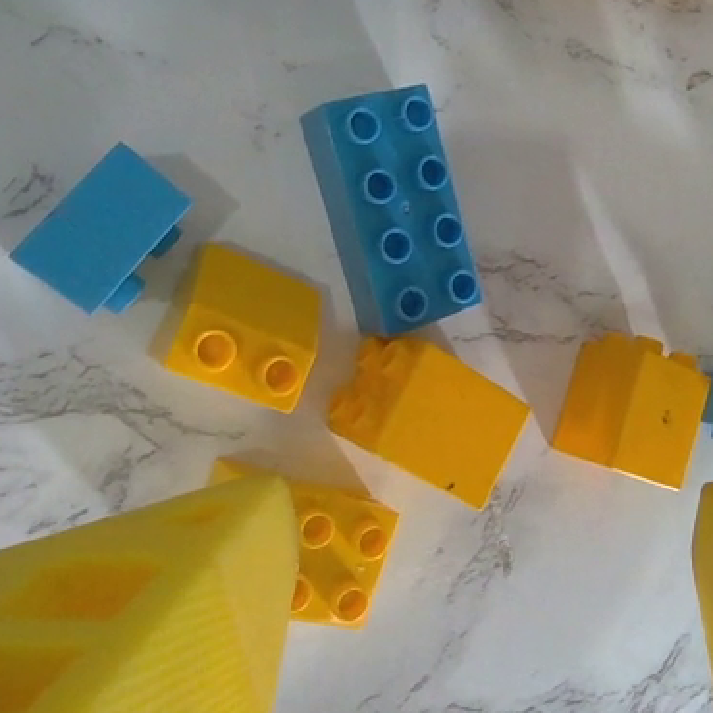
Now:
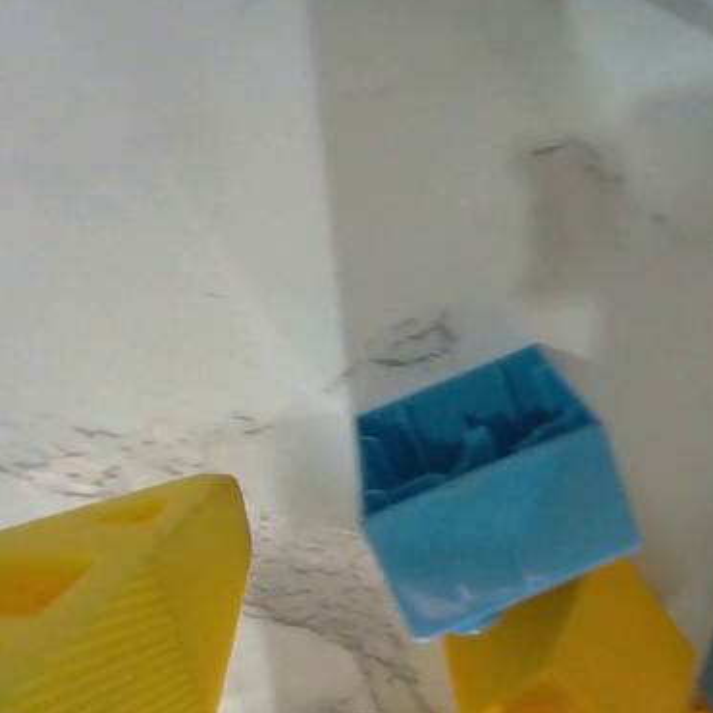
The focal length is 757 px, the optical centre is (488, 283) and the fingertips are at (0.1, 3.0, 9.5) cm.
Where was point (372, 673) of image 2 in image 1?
[136, 422]
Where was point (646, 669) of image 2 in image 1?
[277, 295]
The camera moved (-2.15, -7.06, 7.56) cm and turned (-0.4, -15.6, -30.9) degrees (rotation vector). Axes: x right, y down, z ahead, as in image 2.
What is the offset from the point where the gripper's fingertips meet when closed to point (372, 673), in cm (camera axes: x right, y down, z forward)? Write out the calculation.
In image 1: (136, 422)
Lens distortion: small
Without the rotation = (136, 422) rotated by (0.4, 15.6, 30.9) degrees = (338, 273)
Parallax in y = 273 - 673 = -400 px
Pixels from centre = 273 - 283 = -10 px
Depth = (focal length · move down - pixels from centre · move ahead) / parallax = (757 · (-7.06) - (-10) · 7.56) / (-400) = (-5344.42 - (-75.6)) / (-400) = -5268.82 / (-400) = 13.2 cm
Right of the camera = (x - centre x) · depth / focal length = (372 - 488) · 13.2 / 757 = -2.0 cm
Down from the camera = (y - centre y) · depth / focal length = (673 - 283) · 13.2 / 757 = 6.8 cm
From the fingertips = (right, down, depth) - fingertips = (-2.0, 6.8, 13.2) - (0.1, 3.0, 9.5) = (-2.1, 3.8, 3.7) cm
Would closing now pinch that exact spot? no
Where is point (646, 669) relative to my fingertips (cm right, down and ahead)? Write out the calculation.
In image 1: (277, 295)
Lens distortion: small
Without the rotation = (277, 295) rotated by (0.4, 15.6, 30.9) degrees = (503, 237)
Parallax in y = 237 - 669 = -432 px
Pixels from centre = 237 - 283 = -46 px
Depth = (focal length · move down - pixels from centre · move ahead) / parallax = (757 · (-7.06) - (-46) · 7.56) / (-432) = (-5344.42 - (-347.76)) / (-432) = -4996.66 / (-432) = 11.6 cm
Right of the camera = (x - centre x) · depth / focal length = (646 - 488) · 11.6 / 757 = 2.4 cm
Down from the camera = (y - centre y) · depth / focal length = (669 - 283) · 11.6 / 757 = 5.9 cm
From the fingertips = (right, down, depth) - fingertips = (2.4, 5.9, 11.6) - (0.1, 3.0, 9.5) = (2.3, 2.9, 2.1) cm
Would closing now pinch that exact spot? no
